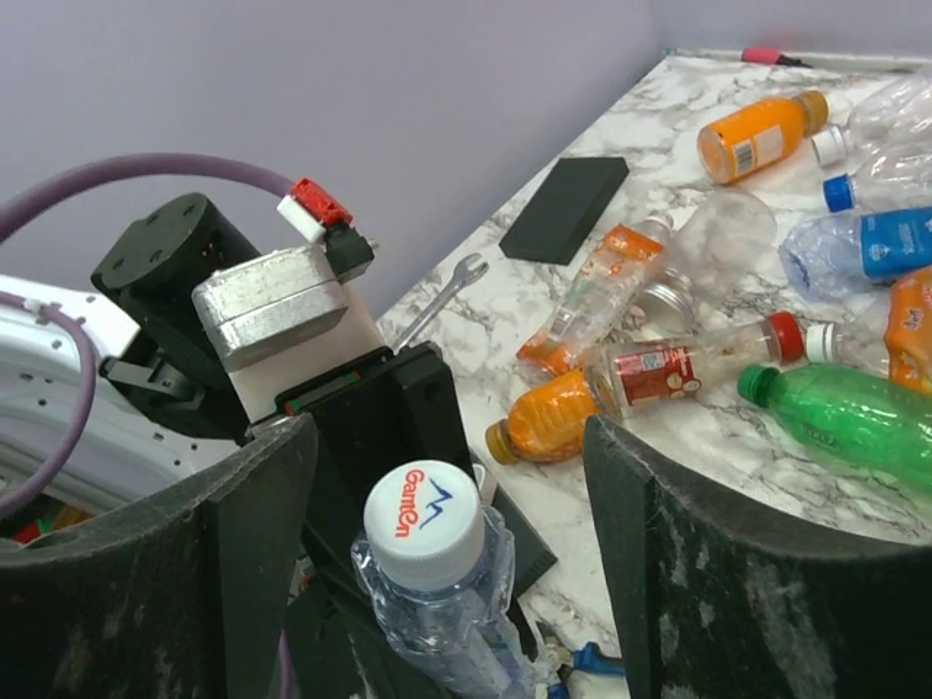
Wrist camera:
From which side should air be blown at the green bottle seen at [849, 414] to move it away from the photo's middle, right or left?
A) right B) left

B

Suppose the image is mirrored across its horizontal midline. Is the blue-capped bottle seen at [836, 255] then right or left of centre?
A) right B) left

A

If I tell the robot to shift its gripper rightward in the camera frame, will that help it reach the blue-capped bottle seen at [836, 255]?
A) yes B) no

A

